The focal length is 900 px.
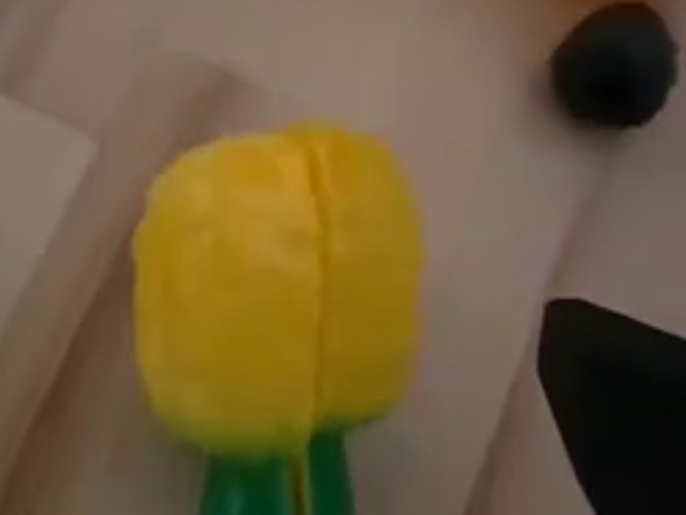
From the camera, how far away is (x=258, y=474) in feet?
0.470

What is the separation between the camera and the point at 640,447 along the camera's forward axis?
96 millimetres

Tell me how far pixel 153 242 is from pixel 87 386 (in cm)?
4.1

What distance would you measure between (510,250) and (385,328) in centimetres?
5.3

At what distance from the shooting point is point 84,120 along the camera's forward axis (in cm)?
17.8

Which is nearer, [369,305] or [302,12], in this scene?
[369,305]

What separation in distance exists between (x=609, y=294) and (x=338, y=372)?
0.074 m

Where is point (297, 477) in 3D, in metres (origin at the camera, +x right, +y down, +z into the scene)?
(-0.008, 0.034, 0.144)

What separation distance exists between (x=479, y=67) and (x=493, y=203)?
3.0 centimetres

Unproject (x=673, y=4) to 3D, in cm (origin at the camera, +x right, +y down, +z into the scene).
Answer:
(7.1, -5.6, 20.8)

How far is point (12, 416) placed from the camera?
0.536ft

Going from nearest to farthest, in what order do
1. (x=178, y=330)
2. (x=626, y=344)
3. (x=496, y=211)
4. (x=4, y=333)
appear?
(x=626, y=344), (x=178, y=330), (x=4, y=333), (x=496, y=211)

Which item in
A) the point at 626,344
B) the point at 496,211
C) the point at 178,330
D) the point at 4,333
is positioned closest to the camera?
the point at 626,344

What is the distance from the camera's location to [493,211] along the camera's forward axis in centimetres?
19.0

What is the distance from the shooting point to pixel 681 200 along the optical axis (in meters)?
0.198

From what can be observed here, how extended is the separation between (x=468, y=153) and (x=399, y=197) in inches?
1.90

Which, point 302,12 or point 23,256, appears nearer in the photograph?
point 23,256

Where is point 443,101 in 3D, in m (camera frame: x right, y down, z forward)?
(0.020, -0.033, 0.193)

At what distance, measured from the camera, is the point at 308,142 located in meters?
0.142

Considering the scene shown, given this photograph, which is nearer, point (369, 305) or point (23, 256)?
point (369, 305)

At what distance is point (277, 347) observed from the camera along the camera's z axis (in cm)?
13.5

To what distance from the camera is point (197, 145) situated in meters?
0.181
